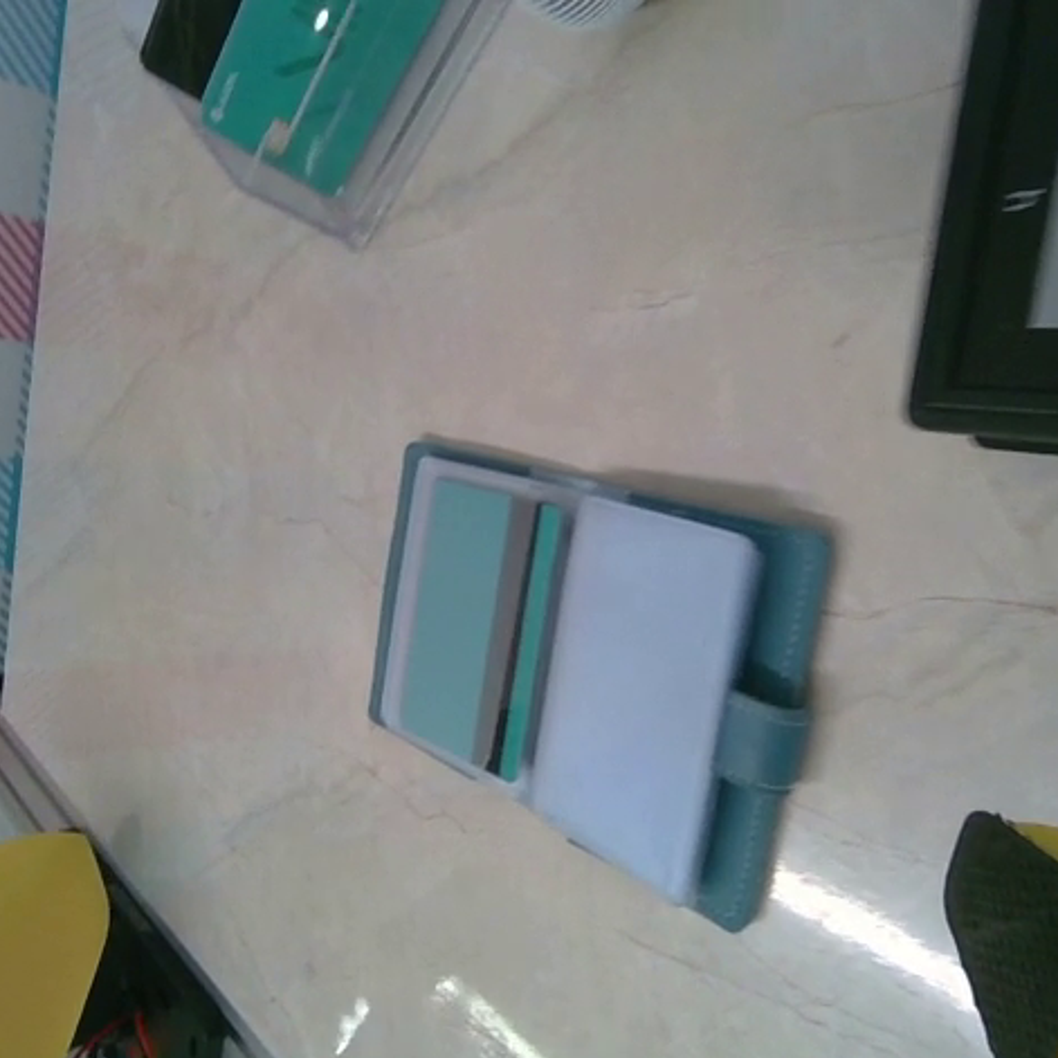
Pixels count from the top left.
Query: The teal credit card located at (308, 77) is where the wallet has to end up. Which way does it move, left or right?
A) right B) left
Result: B)
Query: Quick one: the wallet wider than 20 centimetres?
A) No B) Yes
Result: A)
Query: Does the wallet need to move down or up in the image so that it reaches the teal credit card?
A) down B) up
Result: B)
